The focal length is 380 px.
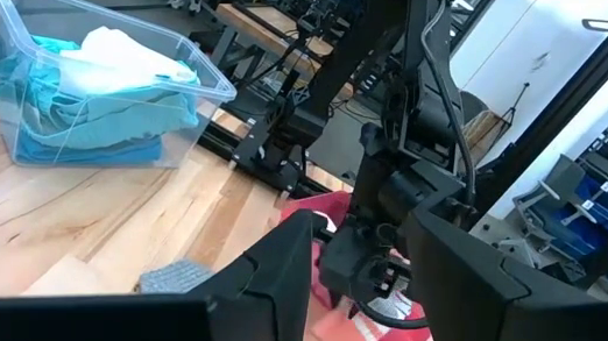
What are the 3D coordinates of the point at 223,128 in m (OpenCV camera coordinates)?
(-0.152, -0.080, 0.726)

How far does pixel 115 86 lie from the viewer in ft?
1.407

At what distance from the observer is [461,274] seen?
0.235ft

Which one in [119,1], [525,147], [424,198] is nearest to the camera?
[424,198]

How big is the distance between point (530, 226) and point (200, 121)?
3.637m

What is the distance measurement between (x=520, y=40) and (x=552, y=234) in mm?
1885

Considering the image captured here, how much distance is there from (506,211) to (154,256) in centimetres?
384.9

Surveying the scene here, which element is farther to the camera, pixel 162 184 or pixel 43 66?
pixel 162 184

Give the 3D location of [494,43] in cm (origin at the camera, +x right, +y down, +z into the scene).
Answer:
(187.9, -125.3, 355.4)

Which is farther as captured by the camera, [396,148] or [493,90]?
[493,90]

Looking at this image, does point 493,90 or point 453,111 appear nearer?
point 453,111

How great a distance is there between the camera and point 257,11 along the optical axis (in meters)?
2.109

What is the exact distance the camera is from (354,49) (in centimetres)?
53.8

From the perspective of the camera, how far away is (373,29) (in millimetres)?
499

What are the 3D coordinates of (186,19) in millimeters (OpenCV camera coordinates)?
(-1219, -1586, 3983)

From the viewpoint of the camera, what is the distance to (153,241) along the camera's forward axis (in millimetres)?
446

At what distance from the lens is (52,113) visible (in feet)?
1.373

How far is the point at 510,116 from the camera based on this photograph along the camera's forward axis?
12.042 feet

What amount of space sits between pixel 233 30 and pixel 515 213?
3.196m

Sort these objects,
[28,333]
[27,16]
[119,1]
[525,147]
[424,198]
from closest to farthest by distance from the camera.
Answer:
[28,333], [424,198], [27,16], [525,147], [119,1]

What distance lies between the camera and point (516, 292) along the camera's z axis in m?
0.059

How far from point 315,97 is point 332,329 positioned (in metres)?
0.350

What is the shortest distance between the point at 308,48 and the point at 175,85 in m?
1.565
